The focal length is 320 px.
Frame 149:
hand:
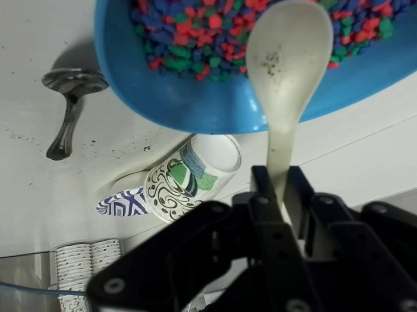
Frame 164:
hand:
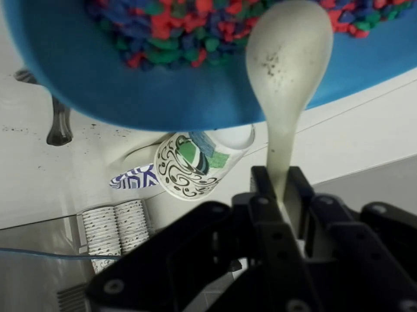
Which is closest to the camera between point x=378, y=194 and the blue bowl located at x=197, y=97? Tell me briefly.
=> I'd say the blue bowl located at x=197, y=97.
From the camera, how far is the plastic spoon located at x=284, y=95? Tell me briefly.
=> Maybe 136 mm.
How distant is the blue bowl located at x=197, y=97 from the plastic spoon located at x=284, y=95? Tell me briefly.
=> Roughly 47 mm in a straight line.
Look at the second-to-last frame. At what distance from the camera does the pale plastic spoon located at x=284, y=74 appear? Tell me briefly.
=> 133 mm or so.
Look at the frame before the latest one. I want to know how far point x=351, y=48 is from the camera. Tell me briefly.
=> The depth is 185 mm.
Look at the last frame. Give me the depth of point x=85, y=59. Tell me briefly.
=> Close to 105 mm.
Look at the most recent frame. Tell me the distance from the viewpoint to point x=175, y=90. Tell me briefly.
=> The depth is 154 mm.
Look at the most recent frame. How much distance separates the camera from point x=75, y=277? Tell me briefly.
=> Approximately 933 mm.
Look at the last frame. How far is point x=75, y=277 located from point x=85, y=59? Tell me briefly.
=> Close to 975 mm.
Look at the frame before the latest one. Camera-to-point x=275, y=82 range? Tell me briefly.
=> 136 mm, roughly.
